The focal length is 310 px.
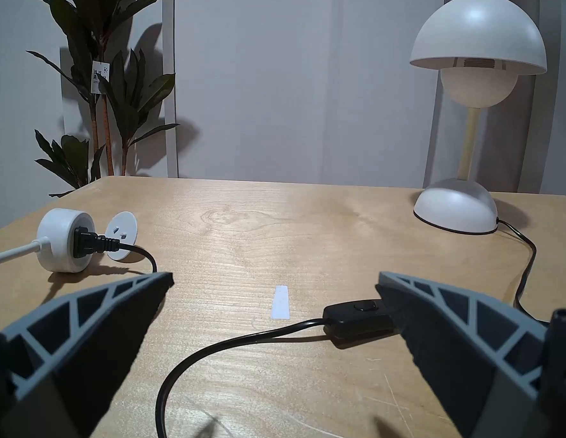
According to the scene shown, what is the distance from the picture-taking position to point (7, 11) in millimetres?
1252

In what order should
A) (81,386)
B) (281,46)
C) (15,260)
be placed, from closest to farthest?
1. (81,386)
2. (15,260)
3. (281,46)

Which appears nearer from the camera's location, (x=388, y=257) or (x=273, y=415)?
(x=273, y=415)

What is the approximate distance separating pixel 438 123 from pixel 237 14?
1.255 m

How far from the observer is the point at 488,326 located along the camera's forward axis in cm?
7.5

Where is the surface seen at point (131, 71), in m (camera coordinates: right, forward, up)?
(-0.632, 1.183, 0.607)

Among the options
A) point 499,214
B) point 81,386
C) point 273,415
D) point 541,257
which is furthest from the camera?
point 499,214

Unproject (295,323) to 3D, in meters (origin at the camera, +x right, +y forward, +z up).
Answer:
(0.010, 0.239, -0.080)

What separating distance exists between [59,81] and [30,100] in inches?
8.31

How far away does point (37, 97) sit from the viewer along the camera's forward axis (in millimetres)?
1431

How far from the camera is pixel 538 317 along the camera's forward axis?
0.239 m

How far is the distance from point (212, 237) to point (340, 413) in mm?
246

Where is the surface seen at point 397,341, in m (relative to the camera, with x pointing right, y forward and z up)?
(0.081, 0.220, -0.088)

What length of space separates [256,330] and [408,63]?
5.154ft

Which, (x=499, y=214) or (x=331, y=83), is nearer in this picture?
(x=499, y=214)

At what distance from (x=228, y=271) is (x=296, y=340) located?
108 mm

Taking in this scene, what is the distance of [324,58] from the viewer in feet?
4.983

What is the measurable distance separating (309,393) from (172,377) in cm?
8.3

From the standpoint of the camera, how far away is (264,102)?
157.4cm

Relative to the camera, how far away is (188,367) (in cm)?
19.5

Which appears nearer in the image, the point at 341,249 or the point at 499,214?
the point at 341,249

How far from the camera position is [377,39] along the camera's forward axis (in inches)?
53.68

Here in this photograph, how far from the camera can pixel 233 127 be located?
1608 mm
